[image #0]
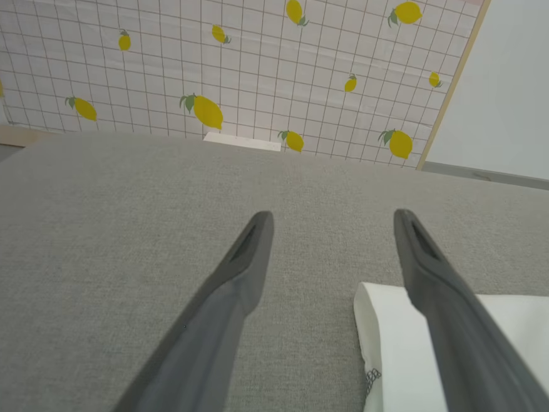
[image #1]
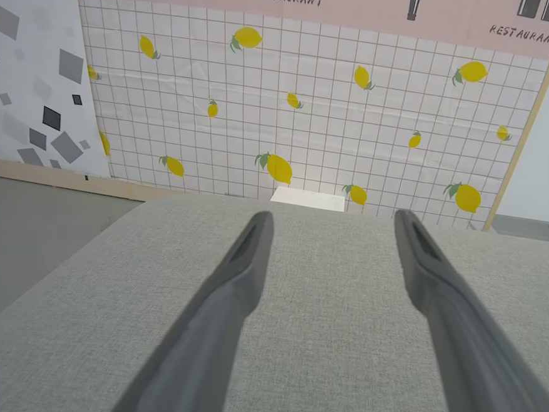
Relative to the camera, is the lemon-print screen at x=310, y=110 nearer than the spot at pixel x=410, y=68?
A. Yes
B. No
B. No
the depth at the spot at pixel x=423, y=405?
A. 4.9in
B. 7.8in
B. 7.8in
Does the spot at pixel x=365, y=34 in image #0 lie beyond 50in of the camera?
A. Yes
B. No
B. No
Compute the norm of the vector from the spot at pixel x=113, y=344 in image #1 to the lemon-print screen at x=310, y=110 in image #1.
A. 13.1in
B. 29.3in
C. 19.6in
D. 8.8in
B. 29.3in
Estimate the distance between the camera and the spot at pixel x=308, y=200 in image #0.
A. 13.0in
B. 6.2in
A. 13.0in
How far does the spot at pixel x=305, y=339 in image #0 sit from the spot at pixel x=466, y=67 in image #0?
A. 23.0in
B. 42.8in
B. 42.8in
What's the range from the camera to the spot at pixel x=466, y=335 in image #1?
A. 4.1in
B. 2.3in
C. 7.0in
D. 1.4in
B. 2.3in
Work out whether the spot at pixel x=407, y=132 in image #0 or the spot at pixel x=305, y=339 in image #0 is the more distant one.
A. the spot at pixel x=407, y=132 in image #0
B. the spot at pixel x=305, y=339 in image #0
A. the spot at pixel x=407, y=132 in image #0
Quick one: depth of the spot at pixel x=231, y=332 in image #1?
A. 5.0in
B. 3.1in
B. 3.1in
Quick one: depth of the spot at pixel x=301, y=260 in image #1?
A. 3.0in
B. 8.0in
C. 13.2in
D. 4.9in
C. 13.2in
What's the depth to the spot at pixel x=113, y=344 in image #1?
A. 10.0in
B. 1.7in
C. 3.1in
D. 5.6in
A. 10.0in
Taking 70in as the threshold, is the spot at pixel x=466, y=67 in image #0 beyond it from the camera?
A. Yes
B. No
B. No
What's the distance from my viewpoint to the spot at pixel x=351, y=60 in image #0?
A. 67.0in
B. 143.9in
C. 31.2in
C. 31.2in
